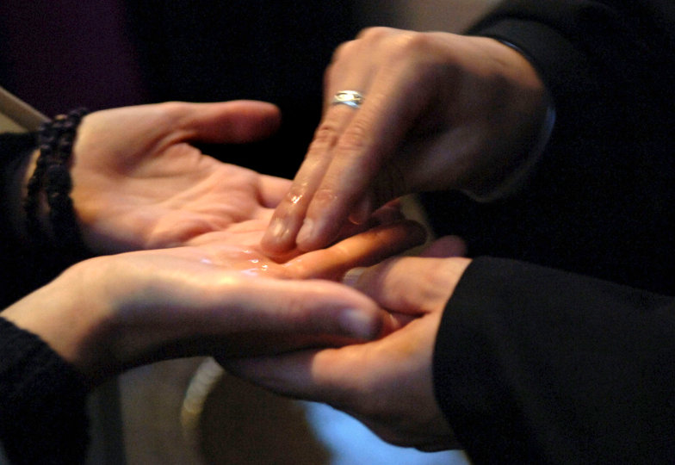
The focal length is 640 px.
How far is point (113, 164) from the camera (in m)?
0.420
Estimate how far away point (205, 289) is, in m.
0.278
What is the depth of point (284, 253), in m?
0.334
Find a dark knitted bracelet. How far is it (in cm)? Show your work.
Location: (54, 186)
Edge pixels: (52, 246), (59, 115)
Apparent span = √((59 - 52)² + (246 - 115)²) = 131 px
Real span ≈ 8.0 cm
Depth = focal length · real span / apparent span = 640 · 8.0 / 131 = 39.1 cm
